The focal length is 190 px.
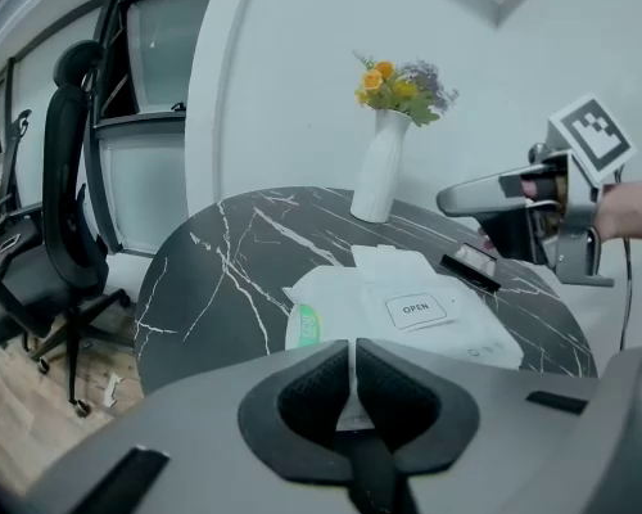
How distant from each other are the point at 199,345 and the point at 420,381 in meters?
0.15

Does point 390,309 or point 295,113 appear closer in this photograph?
point 390,309

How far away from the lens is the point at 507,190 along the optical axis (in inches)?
4.25

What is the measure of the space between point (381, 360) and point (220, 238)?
273 mm

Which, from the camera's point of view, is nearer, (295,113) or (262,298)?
(262,298)

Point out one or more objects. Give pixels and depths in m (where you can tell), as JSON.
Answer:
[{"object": "rectangular label", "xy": [415, 307], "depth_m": 0.128}, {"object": "black office chair", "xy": [64, 222]}]

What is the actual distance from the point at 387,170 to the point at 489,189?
274 millimetres

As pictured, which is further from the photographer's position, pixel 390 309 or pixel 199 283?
pixel 199 283

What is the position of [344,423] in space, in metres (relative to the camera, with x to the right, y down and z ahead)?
(0.011, 0.101, 0.096)

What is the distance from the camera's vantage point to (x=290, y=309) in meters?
0.18

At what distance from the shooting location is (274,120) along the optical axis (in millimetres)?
561

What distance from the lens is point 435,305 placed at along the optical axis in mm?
128

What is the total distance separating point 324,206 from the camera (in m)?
0.47

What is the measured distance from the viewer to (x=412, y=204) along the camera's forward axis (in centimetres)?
67.1

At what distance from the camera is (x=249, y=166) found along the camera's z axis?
2.099 ft

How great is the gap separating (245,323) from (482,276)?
34.4 cm

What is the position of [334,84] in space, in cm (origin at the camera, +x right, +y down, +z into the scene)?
(2.4, -56.2, 50.0)

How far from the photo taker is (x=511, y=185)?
0.10 metres
